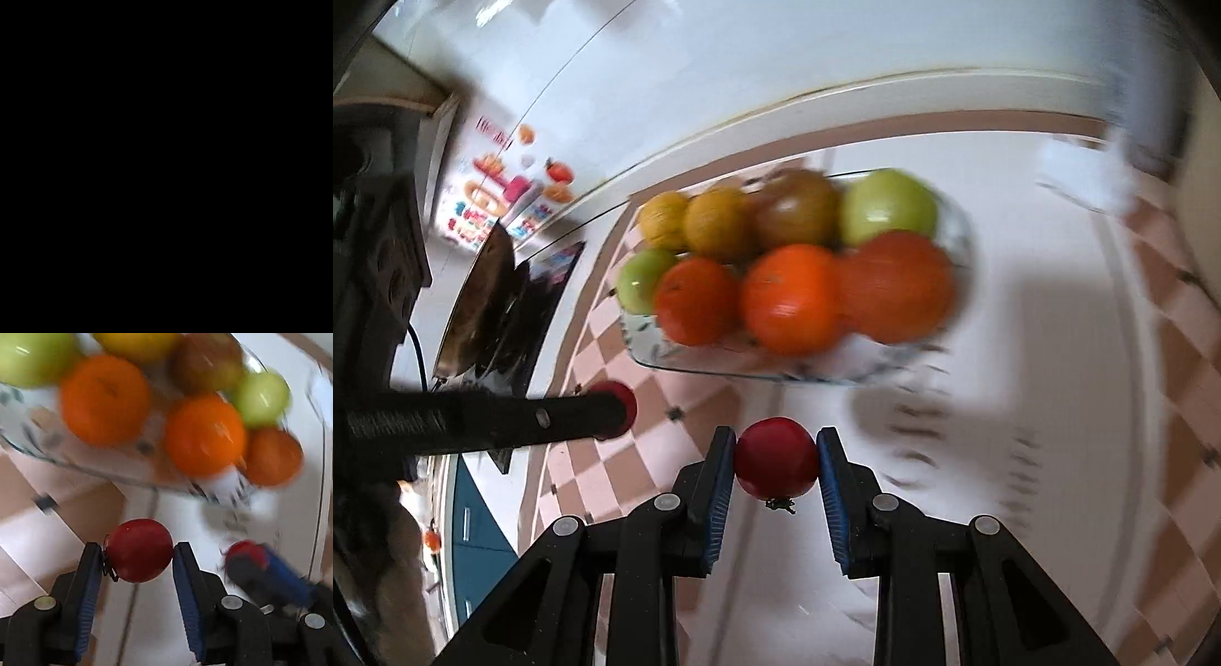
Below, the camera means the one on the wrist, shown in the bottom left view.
Teleop here, how wide is the small red tomato at pixel [140, 550] so I can set the jaws?

29 mm

Could you figure out which of the small red tomato at pixel [140, 550] and the brownish fruit at pixel [206, 358] is farther away?

the brownish fruit

How much is the distance from the brownish fruit at pixel [206, 358] to the small red tomato at pixel [140, 550]?

151 mm

